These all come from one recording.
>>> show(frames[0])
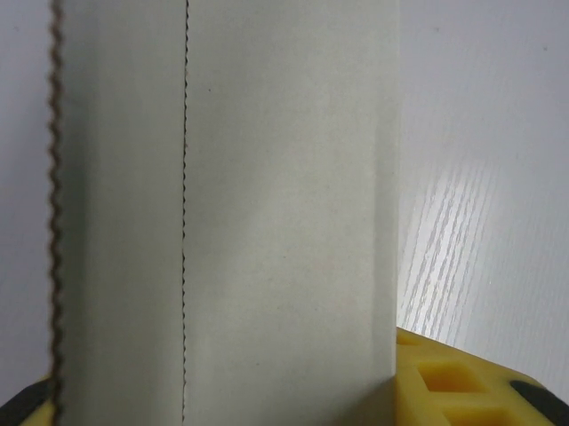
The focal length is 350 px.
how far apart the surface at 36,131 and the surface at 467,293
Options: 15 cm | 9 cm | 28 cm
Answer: 28 cm
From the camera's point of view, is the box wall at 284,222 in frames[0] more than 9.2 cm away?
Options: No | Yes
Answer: No
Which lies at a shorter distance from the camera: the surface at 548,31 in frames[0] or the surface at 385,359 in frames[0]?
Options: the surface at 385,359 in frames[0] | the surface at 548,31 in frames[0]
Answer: the surface at 385,359 in frames[0]
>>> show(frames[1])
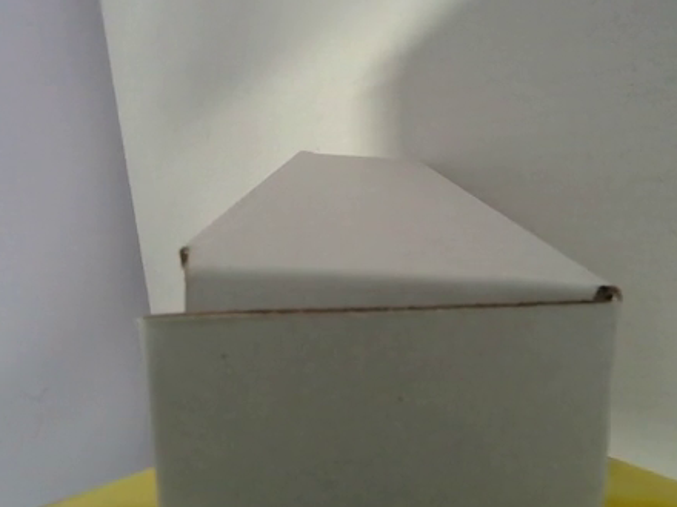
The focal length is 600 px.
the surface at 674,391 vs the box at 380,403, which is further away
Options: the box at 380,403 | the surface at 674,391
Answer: the surface at 674,391
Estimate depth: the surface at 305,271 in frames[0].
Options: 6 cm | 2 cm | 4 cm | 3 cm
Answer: 6 cm
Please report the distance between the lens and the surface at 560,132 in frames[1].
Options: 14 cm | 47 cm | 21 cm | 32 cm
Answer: 14 cm
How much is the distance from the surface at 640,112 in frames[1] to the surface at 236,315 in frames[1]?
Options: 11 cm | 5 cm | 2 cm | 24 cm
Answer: 11 cm
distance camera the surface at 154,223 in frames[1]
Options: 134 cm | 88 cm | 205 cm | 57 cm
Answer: 57 cm
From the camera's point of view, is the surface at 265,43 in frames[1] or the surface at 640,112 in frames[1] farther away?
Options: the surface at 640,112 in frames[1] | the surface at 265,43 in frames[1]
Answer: the surface at 265,43 in frames[1]
